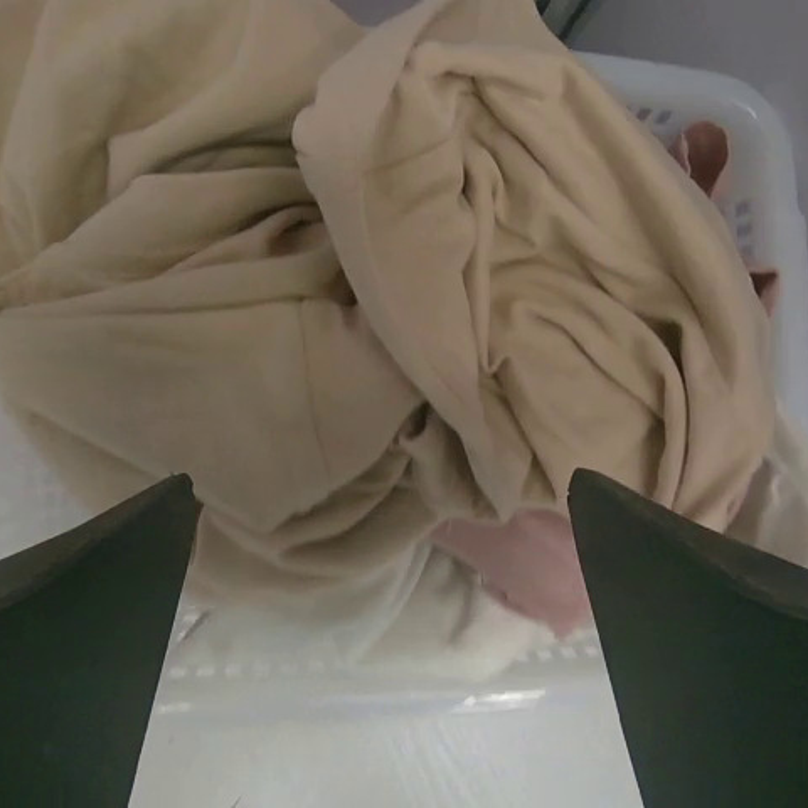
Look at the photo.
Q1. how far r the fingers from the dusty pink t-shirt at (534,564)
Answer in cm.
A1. Approx. 10.8 centimetres

